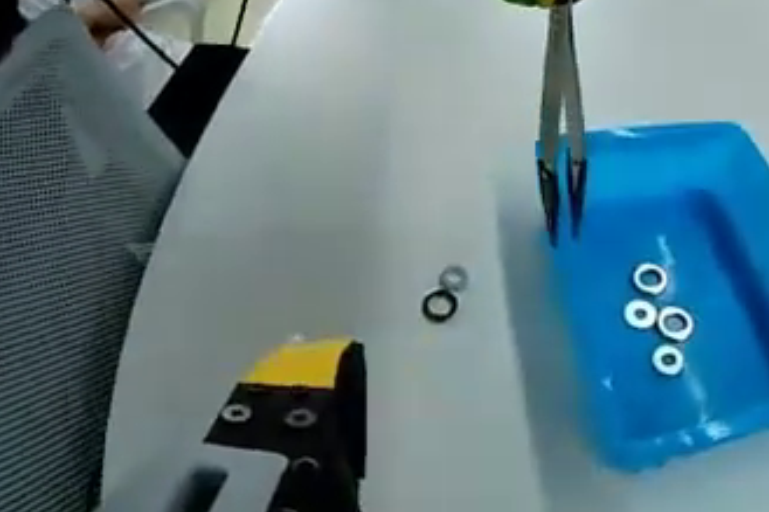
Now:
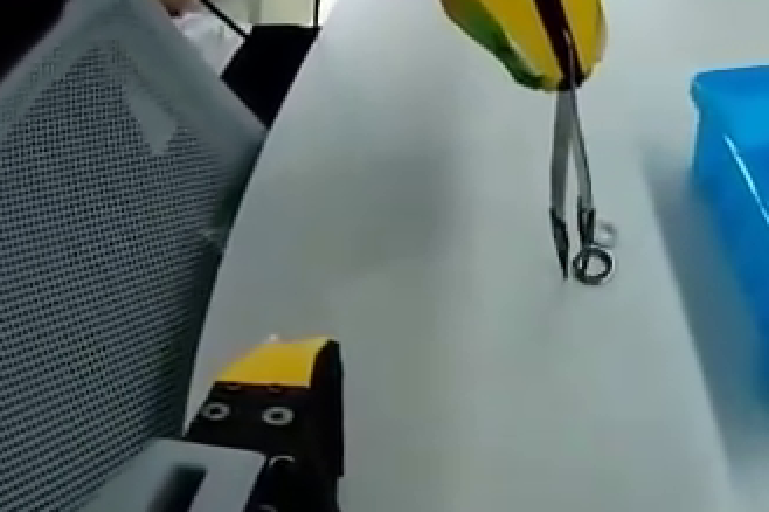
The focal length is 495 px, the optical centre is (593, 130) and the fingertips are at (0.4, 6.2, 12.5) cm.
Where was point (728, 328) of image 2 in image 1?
[555, 369]
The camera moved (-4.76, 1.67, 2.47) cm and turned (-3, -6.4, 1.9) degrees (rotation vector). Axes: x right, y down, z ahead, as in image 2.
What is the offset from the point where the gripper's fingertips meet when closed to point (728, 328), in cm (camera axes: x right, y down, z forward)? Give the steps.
Match in image 1: (555, 369)
Lens distortion: too large to triangulate
Estimated depth ≈ 19.1 cm
Right of the camera ≈ 5.7 cm
Down from the camera ≈ 8.3 cm
Offset = (right, down, depth) − fingertips = (5.7, 8.3, 19.1) − (0.4, 6.2, 12.5) = (5.3, 2.1, 6.6) cm
Between the fingers? no
